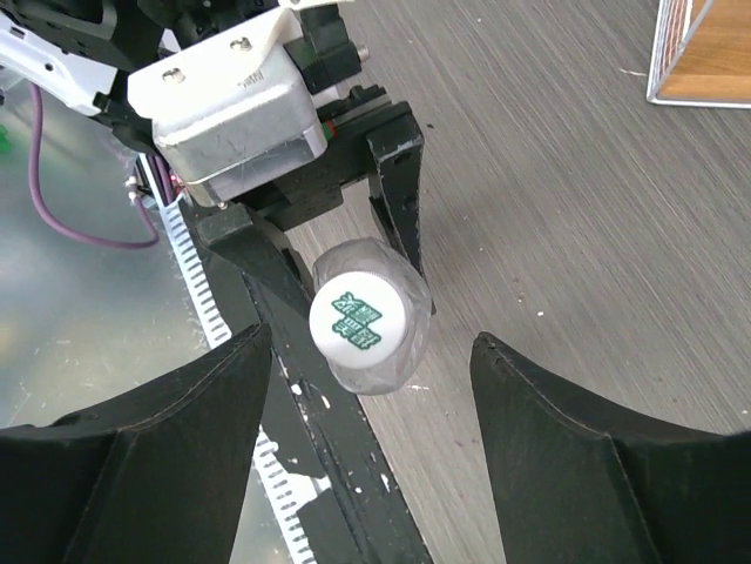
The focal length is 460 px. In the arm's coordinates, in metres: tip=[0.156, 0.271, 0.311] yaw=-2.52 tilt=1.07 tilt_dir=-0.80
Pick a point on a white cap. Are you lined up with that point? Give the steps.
White cap: at (358, 314)
Where the gripper would land if lowered straight down: (368, 337)
Error right in the image ~ 0.002 m
Error up in the image ~ 0.006 m
Image right, in the arm's axes = (cos(yaw), sin(yaw)) = (cos(-2.52), sin(-2.52)) = (-0.813, -0.582)
Image up, in the arm's axes = (-sin(yaw), cos(yaw)) = (0.582, -0.813)
Move = error right * image right + error up * image up = 0.002 * (-0.813, -0.582) + 0.006 * (0.582, -0.813) = (0.002, -0.006) m
New position = tip + move = (0.156, 0.271) + (0.002, -0.006) = (0.158, 0.265) m
Length of the move = sqrt(0.002**2 + (-0.006)**2) = 0.006 m
Lined up (within 0.02 m)? 0.006 < 0.02, so yes
